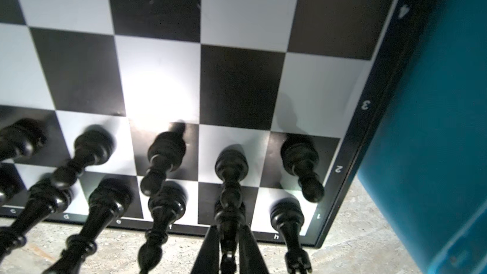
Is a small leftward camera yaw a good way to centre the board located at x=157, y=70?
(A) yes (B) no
A
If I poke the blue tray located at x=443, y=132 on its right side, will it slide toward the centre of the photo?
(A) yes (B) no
A
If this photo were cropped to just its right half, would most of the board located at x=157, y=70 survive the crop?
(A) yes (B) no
B
